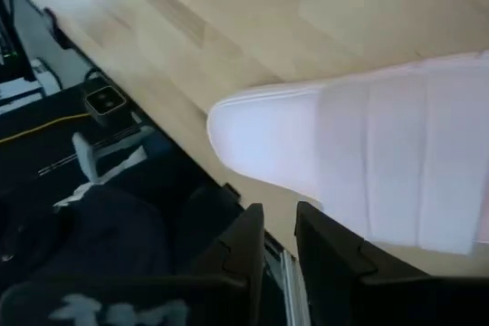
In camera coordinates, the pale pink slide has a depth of 19.2 cm.
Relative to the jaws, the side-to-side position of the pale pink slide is 3.5 cm right.
